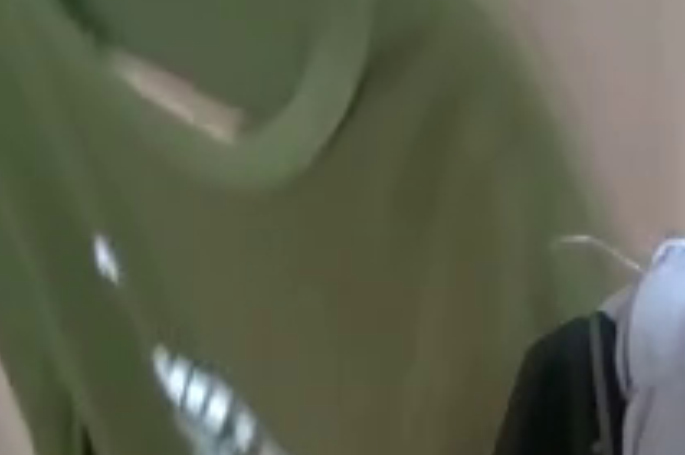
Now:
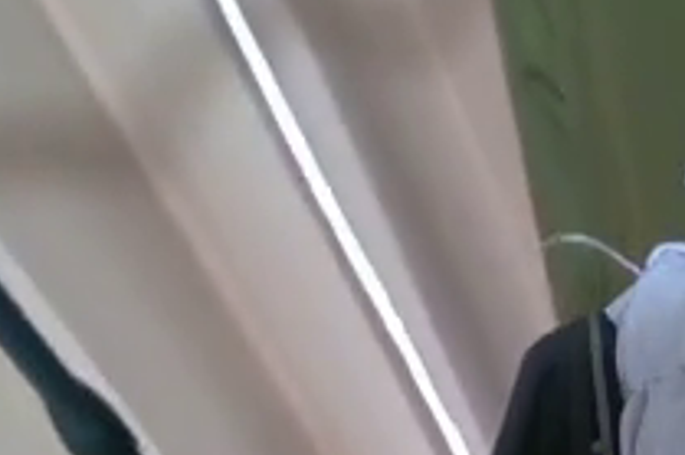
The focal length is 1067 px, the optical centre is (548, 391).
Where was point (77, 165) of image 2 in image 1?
out of view
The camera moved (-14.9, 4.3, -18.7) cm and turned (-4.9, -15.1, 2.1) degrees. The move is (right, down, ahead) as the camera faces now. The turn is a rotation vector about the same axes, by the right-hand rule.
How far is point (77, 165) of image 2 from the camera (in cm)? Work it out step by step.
In image 1: out of view, so can't triangulate
Estimated depth ~ 64.4 cm
